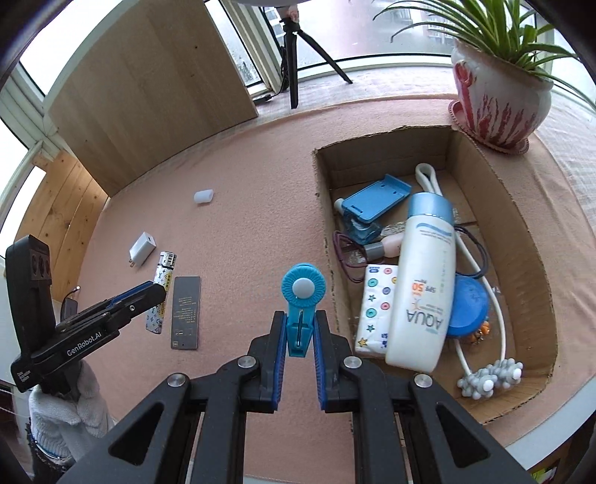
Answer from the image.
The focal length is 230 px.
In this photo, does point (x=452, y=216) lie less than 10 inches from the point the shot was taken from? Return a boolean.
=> True
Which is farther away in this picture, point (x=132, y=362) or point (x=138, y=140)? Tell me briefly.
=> In this photo, of point (x=132, y=362) and point (x=138, y=140), the more distant one is point (x=138, y=140).
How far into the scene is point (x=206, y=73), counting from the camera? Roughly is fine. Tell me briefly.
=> The depth of point (x=206, y=73) is 12 inches.
